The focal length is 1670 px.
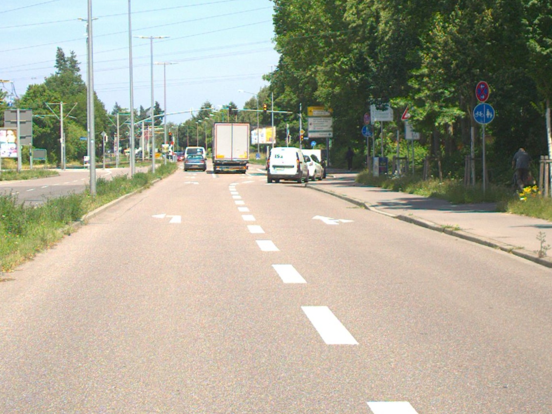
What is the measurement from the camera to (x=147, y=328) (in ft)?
46.3

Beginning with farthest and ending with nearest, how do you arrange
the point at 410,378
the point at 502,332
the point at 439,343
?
1. the point at 502,332
2. the point at 439,343
3. the point at 410,378

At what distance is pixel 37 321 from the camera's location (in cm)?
1457

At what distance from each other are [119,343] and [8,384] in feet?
7.76

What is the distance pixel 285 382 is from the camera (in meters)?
11.0

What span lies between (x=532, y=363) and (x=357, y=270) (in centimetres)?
899

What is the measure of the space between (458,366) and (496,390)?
3.75 feet

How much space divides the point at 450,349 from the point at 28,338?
3.34m

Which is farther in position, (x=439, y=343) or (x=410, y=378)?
(x=439, y=343)

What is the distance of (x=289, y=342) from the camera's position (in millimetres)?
13276

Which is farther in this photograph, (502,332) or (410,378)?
(502,332)

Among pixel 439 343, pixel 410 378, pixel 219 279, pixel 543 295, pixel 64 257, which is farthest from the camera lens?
pixel 64 257

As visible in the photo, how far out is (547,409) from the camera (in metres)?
10.1

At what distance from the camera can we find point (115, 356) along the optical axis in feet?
40.2

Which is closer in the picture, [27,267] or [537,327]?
[537,327]

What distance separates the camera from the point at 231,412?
32.1 ft

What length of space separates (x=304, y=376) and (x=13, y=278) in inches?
334

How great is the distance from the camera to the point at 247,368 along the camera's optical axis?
1169 cm

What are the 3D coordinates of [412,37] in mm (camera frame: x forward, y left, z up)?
(68591, -5568, 6887)

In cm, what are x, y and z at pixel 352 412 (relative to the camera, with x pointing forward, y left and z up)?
(980, -45, -119)

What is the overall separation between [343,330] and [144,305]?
2673mm

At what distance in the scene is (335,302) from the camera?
54.6 feet

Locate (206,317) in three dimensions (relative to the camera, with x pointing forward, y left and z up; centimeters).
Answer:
(1515, 63, -99)
